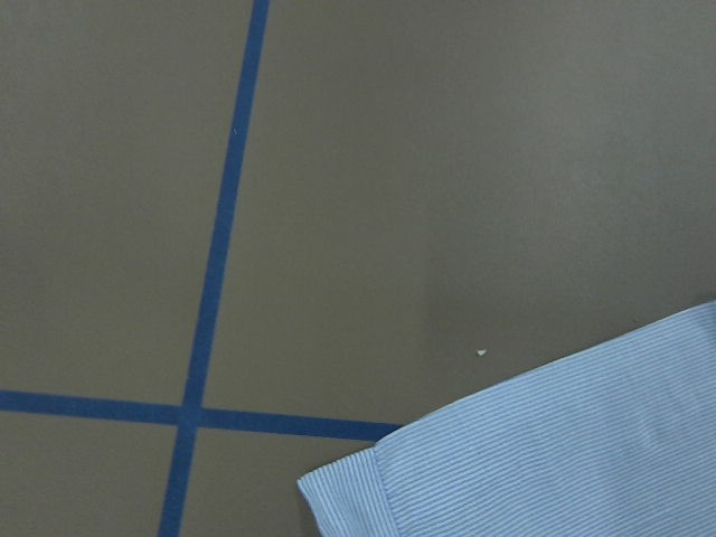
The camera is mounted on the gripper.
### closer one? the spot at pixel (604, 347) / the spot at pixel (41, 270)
the spot at pixel (41, 270)

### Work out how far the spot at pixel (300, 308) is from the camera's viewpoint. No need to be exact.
290 mm

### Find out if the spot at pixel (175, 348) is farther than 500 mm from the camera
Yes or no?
no

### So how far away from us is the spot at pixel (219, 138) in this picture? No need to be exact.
303 mm

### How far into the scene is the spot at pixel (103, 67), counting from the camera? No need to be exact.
301 mm

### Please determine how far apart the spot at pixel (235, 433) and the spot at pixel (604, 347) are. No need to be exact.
221 mm

